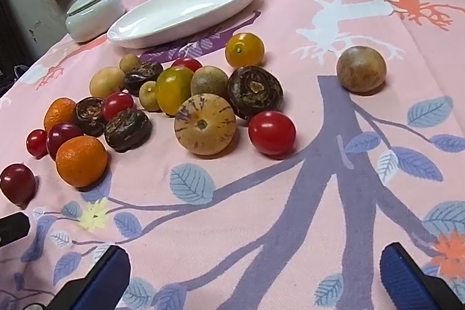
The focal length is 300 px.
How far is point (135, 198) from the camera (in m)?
0.198
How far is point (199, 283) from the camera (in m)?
0.146
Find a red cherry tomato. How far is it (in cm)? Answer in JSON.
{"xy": [190, 61], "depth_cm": 27.2}
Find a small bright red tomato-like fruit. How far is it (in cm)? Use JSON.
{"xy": [272, 131], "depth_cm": 18.5}
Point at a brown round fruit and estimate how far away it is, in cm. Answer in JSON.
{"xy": [362, 69], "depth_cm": 20.7}
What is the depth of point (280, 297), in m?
0.133
